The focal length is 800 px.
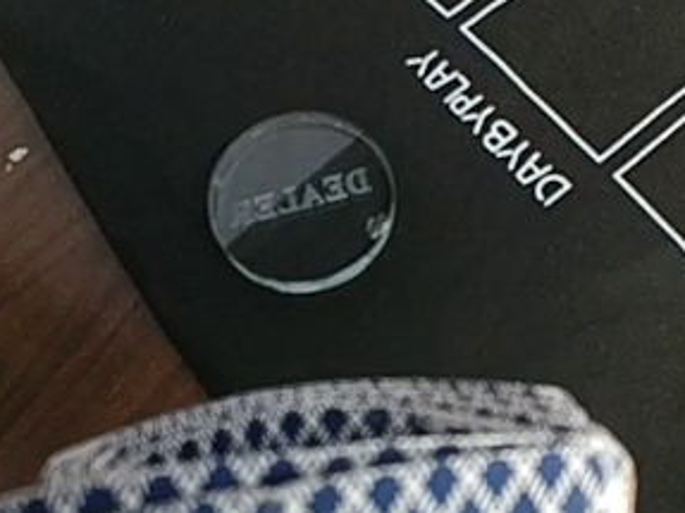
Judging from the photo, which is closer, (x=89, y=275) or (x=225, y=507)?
(x=225, y=507)

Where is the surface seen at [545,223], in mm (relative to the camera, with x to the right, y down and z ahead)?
(64, -11, 248)

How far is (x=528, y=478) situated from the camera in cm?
5.4

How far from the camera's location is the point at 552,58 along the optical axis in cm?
26.8

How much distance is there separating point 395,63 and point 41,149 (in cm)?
14.0

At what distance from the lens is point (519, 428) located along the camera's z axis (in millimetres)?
60

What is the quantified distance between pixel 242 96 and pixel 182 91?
2.3 cm

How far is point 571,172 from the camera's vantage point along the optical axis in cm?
25.3

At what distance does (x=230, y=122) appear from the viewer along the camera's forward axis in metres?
0.278

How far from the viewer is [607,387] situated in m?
0.226

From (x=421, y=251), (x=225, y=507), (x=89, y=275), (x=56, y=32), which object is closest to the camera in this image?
(x=225, y=507)

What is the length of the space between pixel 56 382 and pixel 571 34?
0.714 feet

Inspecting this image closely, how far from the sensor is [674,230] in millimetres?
239

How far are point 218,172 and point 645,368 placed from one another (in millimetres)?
148

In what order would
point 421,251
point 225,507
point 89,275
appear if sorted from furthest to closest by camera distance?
point 89,275 → point 421,251 → point 225,507

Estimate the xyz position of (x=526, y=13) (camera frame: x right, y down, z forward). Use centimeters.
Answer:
(6.6, -8.8, 27.6)

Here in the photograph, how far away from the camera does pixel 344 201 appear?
0.256m

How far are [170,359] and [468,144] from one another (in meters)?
0.121

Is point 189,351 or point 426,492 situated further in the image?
point 189,351

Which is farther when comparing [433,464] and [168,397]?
[168,397]

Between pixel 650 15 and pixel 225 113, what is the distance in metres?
0.156

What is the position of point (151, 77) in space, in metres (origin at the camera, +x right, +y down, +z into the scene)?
(-0.070, -0.067, 0.289)

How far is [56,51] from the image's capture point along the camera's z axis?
11.82 inches
